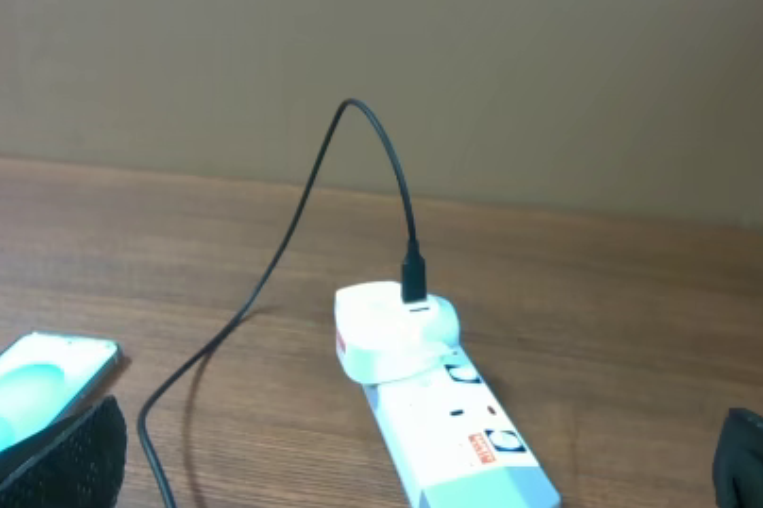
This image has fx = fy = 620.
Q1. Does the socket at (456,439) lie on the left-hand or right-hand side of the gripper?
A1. Right, I think.

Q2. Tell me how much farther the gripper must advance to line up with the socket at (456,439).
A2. Roughly 6.4 inches.

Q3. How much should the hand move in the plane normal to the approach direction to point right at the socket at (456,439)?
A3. Move 0.7 inches to the right and 6.4 inches down.

